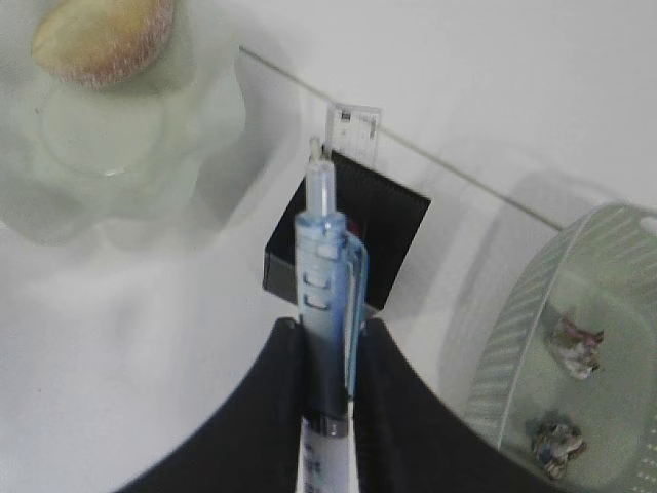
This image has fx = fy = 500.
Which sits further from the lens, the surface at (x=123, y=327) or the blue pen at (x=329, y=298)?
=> the surface at (x=123, y=327)
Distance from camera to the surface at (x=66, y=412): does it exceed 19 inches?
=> nope
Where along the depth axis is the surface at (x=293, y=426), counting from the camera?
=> 3.4 inches
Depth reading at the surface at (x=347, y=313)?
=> 4.4 inches
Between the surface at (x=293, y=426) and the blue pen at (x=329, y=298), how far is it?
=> 1.2 inches
